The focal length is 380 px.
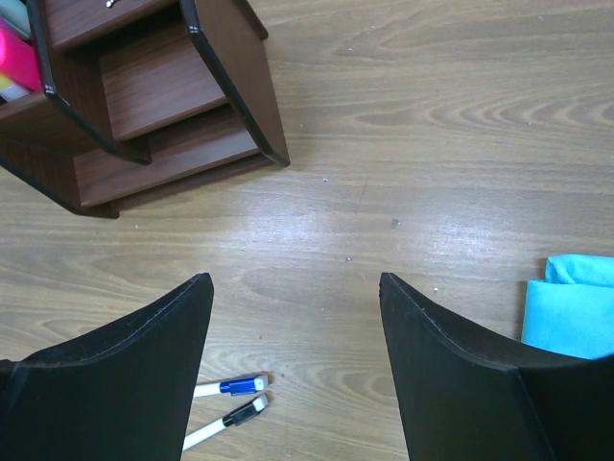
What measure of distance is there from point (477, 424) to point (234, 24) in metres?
0.284

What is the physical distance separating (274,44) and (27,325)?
0.371 metres

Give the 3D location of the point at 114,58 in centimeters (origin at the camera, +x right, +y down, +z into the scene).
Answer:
(-14.0, -12.5, 26.8)

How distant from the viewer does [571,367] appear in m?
0.041

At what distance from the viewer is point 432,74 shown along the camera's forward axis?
11.76 inches

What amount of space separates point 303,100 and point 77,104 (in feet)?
0.560

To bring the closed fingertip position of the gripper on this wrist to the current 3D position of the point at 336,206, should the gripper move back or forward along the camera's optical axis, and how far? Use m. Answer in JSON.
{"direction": "forward", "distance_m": 0.160}

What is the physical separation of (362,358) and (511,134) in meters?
0.204

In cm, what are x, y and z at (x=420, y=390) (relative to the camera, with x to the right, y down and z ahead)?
(2.8, 4.0, 9.5)

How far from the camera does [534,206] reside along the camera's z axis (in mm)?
271

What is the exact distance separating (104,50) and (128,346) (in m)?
0.268

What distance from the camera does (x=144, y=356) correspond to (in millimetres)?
88

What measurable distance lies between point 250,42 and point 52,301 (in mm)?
315

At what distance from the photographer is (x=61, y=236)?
379mm

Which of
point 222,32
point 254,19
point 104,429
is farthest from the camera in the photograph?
point 254,19

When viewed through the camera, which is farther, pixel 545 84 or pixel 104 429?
pixel 545 84

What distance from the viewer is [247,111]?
24.9cm

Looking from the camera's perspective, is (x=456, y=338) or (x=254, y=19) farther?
(x=254, y=19)

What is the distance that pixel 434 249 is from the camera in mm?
287

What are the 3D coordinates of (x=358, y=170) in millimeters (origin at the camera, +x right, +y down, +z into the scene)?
(40, -50, 307)

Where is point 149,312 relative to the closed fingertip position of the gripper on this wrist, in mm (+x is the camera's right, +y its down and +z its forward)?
(-38, 2, -46)

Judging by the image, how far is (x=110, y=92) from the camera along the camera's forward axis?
0.268 meters

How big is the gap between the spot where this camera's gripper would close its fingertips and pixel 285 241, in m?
0.170

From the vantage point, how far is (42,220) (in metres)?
0.388

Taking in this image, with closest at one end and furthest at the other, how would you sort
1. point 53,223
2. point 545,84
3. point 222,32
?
point 222,32 → point 545,84 → point 53,223

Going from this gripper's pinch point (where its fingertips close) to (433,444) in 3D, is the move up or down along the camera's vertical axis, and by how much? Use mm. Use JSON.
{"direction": "down", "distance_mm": 30}
